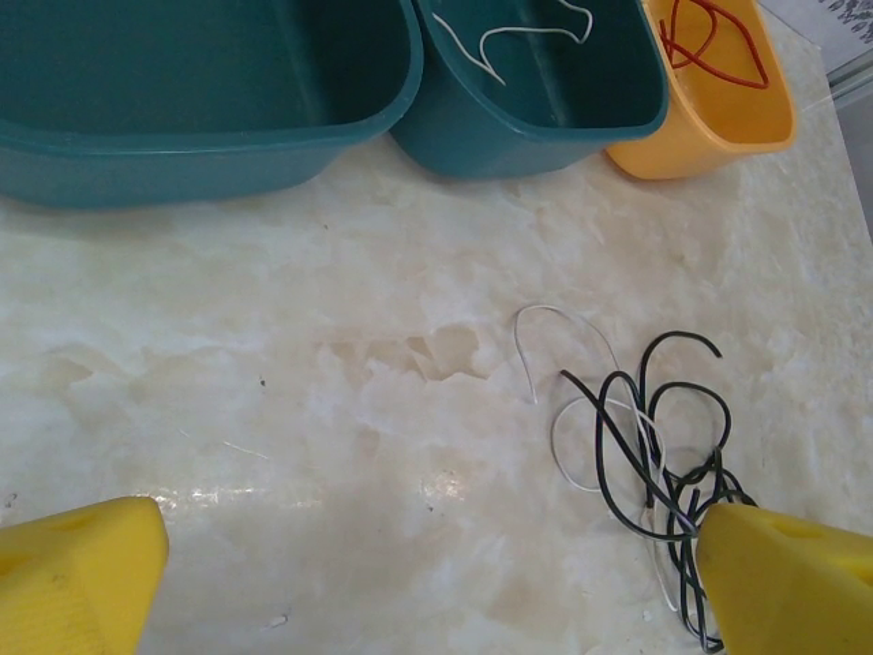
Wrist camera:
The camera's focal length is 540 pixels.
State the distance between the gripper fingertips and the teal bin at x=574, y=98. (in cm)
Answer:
~30.7 cm
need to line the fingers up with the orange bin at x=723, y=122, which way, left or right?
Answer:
right
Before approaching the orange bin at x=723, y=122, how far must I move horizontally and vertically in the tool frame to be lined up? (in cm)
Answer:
22.7 cm to the right and 3.7 cm up
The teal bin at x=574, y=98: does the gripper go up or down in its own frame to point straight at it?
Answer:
up
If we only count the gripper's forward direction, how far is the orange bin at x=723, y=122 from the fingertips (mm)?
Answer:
~377 mm
